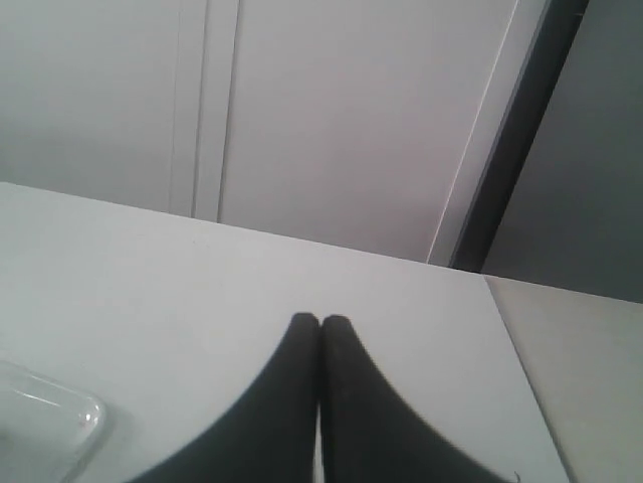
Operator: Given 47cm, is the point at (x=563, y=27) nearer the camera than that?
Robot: no
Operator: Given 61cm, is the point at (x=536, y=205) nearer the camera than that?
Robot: no
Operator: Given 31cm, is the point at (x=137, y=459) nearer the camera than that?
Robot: no
